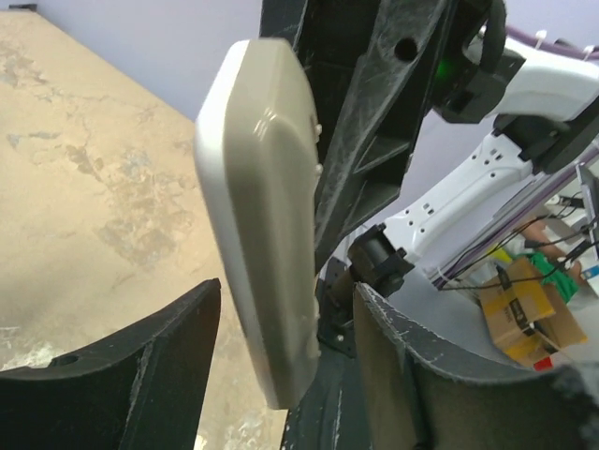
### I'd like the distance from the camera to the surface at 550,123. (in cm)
41.0

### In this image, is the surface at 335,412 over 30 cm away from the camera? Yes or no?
Yes

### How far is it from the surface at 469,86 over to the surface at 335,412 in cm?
38.1

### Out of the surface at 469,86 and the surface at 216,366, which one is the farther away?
surface at 216,366

